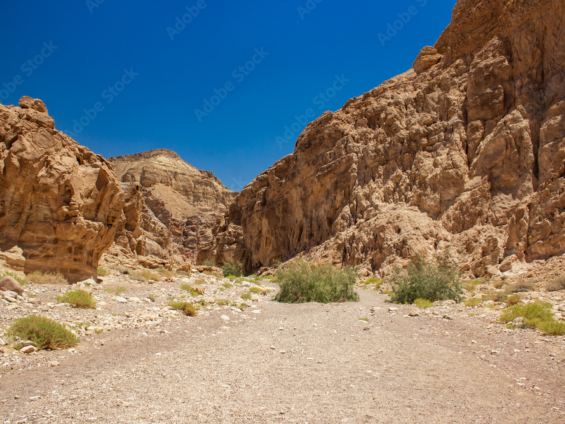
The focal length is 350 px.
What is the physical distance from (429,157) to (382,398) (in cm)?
2330

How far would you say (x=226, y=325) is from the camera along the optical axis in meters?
9.76

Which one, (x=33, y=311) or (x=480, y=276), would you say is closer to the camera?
(x=33, y=311)

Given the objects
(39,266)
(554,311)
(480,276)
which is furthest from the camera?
(480,276)

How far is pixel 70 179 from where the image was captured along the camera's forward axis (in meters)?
12.9

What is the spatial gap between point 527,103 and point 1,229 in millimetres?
26050

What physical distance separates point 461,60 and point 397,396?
2770 cm

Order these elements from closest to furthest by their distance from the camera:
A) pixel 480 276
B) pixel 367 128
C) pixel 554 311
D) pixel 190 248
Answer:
pixel 554 311
pixel 480 276
pixel 367 128
pixel 190 248

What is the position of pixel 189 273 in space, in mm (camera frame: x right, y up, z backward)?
(-6350, -4214, -23772)

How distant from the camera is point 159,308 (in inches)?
415

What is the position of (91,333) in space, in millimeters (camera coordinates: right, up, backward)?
(-4115, -2620, -7421)

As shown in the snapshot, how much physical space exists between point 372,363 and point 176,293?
30.7 ft

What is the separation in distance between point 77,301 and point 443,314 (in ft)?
34.6

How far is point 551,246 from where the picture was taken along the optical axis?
16.2m

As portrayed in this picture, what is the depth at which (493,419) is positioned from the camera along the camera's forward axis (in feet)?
13.7

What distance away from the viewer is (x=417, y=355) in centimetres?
697

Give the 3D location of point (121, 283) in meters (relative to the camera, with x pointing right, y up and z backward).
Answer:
(-6.79, -2.99, -14.50)

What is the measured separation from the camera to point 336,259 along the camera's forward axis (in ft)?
90.7

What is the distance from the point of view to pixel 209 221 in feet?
247

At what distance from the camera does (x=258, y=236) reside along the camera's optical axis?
43.2m

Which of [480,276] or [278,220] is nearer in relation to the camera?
[480,276]

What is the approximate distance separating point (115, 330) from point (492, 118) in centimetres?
2416

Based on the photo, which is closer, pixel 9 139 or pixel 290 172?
pixel 9 139
